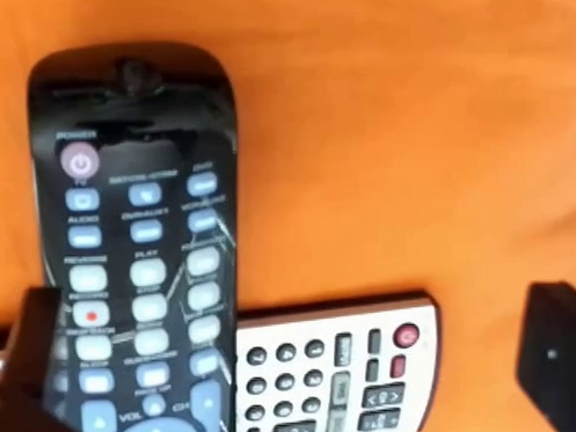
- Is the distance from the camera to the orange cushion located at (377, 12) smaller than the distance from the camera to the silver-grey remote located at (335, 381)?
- Yes.
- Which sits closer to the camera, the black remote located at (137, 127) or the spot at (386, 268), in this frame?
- The black remote located at (137, 127).
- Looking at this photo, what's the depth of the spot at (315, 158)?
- About 23.2 centimetres.
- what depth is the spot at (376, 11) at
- About 22.2 centimetres.
